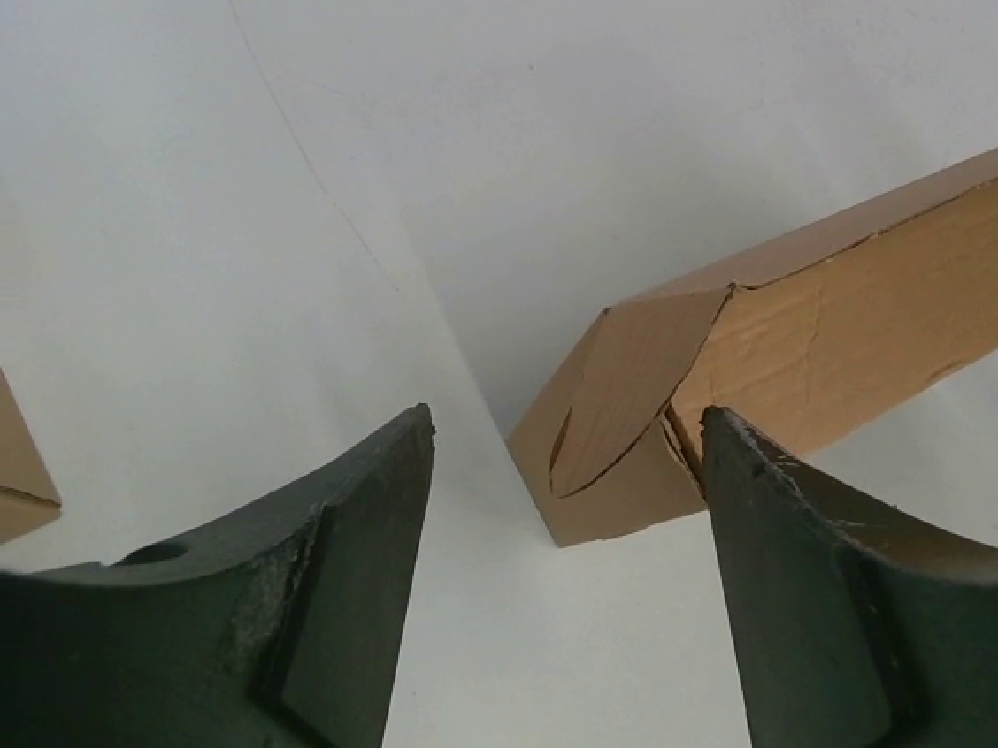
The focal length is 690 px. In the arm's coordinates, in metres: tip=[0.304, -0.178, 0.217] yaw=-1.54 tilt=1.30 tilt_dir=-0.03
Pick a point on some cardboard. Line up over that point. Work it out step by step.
Cardboard: at (811, 331)
Spot straight below the gripper: (477, 543)
Gap right in the image ≈ 0.083 m
Gap up in the image ≈ 0.043 m
Image right, in the arm's axes = (cos(yaw), sin(yaw)) = (cos(-1.54), sin(-1.54)) = (0.031, -1.000)
Image up, in the arm's axes = (-sin(yaw), cos(yaw)) = (1.000, 0.031)
Move = gap right × image right + gap up × image up = 0.083 × (0.031, -1.000) + 0.043 × (1.000, 0.031) = (0.046, -0.082) m
Target = tip + move = (0.304, -0.178) + (0.046, -0.082) = (0.350, -0.260) m
Distance to move = √(0.046² + (-0.082)²) = 0.094 m
Lined up before moving (within 0.02 m)? 0.094 ≥ 0.02, so no
